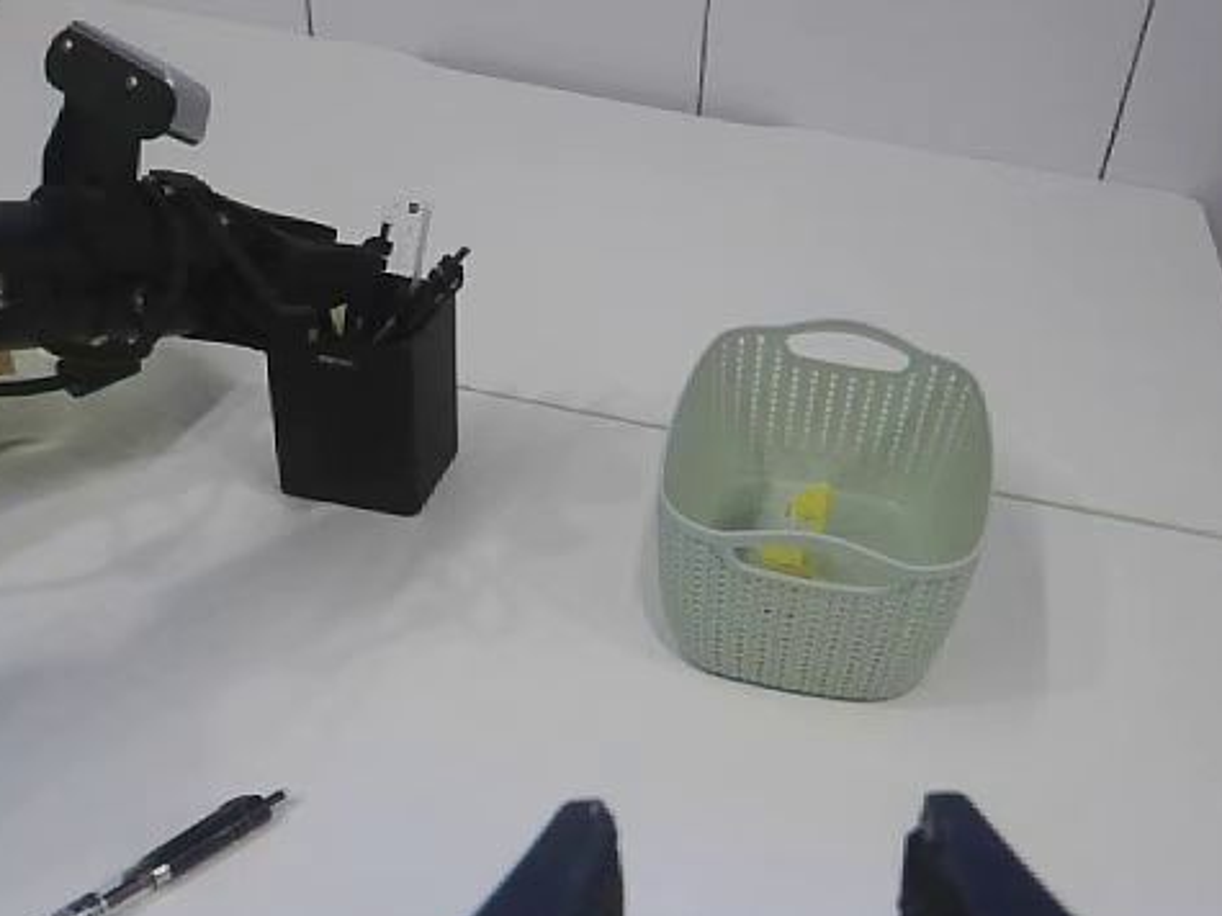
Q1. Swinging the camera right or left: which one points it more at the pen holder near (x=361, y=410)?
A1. left

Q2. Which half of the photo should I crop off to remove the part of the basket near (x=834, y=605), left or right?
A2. right

